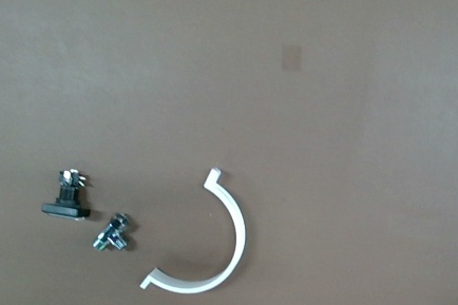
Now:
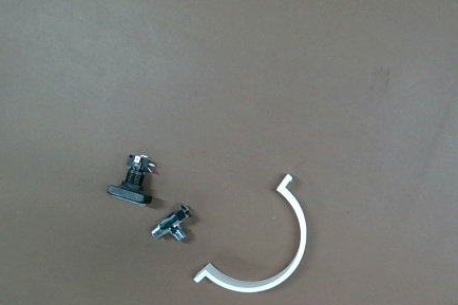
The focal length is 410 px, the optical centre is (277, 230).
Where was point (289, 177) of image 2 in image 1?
[217, 172]
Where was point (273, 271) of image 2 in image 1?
[218, 269]
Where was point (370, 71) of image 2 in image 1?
[281, 51]
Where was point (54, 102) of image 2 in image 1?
out of view
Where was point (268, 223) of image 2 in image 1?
[205, 220]
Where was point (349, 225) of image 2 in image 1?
[286, 212]
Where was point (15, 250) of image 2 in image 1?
out of view
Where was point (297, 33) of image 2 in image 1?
[201, 24]
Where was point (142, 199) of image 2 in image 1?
[78, 214]
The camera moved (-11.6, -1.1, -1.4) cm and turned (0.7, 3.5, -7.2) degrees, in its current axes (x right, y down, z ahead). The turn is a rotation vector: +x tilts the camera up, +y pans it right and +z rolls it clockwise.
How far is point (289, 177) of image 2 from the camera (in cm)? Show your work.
Match in image 1: (217, 172)
Lens distortion: small
With the camera's turn undone = (217, 172) rotated by (-0.7, -3.5, 7.2) degrees = (199, 168)
Shift in x = 199 − 289 = -90 px
Pixels from centre = 199 − 277 = -78 px
Depth = (focal length × move right − pixels from centre × move ahead) / shift = (410 × (-11.6) − (-78) × (-1.4)) / (-90) = (-4756 − 109.2) / (-90) = -4865.2 / (-90) = 54.1 cm
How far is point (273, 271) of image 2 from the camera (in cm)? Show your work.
Match in image 1: (218, 269)
Lens distortion: small
With the camera's turn undone = (218, 269) rotated by (-0.7, -3.5, 7.2) degrees = (187, 265)
Shift in x = 187 − 273 = -86 px
Pixels from centre = 187 − 277 = -90 px
Depth = (focal length × move right − pixels from centre × move ahead) / shift = (410 × (-11.6) − (-90) × (-1.4)) / (-86) = (-4756 − 126) / (-86) = -4882 / (-86) = 56.8 cm
